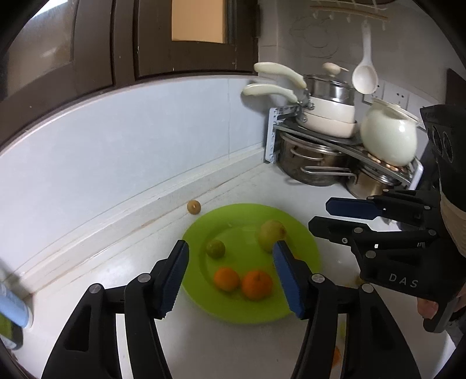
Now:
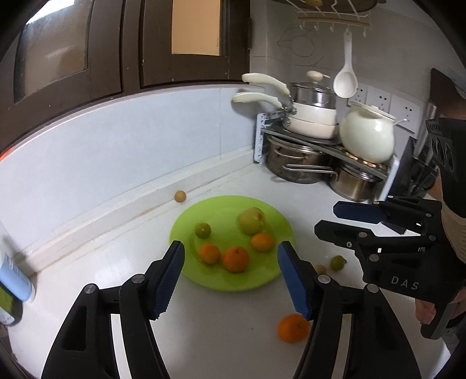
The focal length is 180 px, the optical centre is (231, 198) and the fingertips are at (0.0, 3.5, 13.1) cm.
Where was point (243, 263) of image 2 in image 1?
[265, 289]
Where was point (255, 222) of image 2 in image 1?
[277, 238]
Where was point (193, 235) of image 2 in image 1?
[204, 253]
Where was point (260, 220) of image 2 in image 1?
[283, 236]
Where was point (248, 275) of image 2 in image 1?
[270, 302]
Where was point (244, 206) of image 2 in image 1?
[260, 216]
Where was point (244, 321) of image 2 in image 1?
[267, 353]
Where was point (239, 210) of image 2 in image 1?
[257, 222]
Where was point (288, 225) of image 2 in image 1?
[311, 238]
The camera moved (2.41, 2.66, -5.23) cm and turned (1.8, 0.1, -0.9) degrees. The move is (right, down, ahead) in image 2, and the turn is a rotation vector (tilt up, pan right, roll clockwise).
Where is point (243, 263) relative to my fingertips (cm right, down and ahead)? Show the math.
In image 1: (265, 289)
Lens distortion: too large to triangulate
Estimated depth ~ 24.7 cm
Right of the camera ~ 1.7 cm
Down from the camera ~ 9.4 cm
From the fingertips = (right, down, depth) - fingertips = (1.7, 9.4, 24.7) - (0.0, 3.5, 13.1) = (1.7, 5.9, 11.6) cm
Would the fingertips close on that exact spot? no
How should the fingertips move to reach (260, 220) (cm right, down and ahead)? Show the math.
In image 1: (283, 236)
Lens distortion: small
Corrected for the turn = (283, 236) rotated by (-1.8, -0.1, 0.9) degrees = (282, 243)
Disparity in y = 243 - 220 = 23 px
Pixels from centre = 243 - 198 = 45 px
Depth = (focal length * move down - pixels from centre * move ahead) / disparity = (180 * 2.66 - 45 * (-5.23)) / 23 = (478.8 - (-235.35)) / 23 = 714.15 / 23 = 31.1 cm
Right of the camera ~ 5.2 cm
Down from the camera ~ 4.0 cm
From the fingertips = (right, down, depth) - fingertips = (5.2, 4.0, 31.1) - (0.0, 3.5, 13.1) = (5.2, 0.5, 18.0) cm
Would the fingertips close on that exact spot? no
